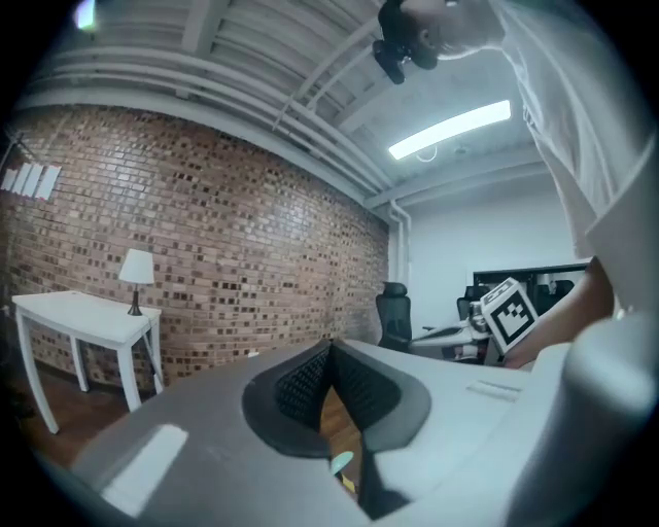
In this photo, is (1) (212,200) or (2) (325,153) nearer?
(1) (212,200)

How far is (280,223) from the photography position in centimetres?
144.6

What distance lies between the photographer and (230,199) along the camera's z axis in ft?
3.721

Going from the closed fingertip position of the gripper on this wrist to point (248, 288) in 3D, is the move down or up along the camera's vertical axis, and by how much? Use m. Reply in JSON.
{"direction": "down", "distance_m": 0.175}

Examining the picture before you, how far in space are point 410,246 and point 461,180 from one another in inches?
48.63

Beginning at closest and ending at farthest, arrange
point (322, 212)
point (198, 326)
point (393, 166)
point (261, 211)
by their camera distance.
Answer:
point (198, 326) < point (261, 211) < point (322, 212) < point (393, 166)

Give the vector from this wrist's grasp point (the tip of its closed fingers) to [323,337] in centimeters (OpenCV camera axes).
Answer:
(-7.7, 81.8, 156.9)

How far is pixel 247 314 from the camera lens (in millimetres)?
1174

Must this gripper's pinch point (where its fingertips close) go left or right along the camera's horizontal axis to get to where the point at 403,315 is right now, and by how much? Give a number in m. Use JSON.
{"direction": "right", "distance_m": 0.830}

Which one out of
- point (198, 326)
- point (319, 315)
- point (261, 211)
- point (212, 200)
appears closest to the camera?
point (198, 326)

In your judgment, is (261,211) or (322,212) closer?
(261,211)

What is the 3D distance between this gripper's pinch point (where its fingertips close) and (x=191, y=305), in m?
1.319

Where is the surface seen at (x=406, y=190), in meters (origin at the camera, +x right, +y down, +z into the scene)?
(1.095, -1.015, 1.985)

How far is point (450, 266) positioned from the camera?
6.469 feet

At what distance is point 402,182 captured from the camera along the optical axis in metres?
2.487

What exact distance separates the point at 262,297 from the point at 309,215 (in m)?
0.997

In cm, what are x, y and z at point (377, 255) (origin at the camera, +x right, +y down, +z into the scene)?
(80.0, -9.7, 254.5)

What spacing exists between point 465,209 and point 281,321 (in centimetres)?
295.3

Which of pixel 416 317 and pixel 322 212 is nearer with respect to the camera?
pixel 322 212

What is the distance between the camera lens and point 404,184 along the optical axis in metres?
2.014

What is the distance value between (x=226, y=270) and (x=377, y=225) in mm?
2371

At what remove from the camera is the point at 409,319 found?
5.324 feet

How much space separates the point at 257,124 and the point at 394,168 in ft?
6.746

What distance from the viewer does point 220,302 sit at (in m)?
1.045

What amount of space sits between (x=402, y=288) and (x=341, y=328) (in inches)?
35.40

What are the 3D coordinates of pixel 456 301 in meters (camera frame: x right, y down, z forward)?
(1.691, 0.530, 1.701)

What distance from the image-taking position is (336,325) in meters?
1.821
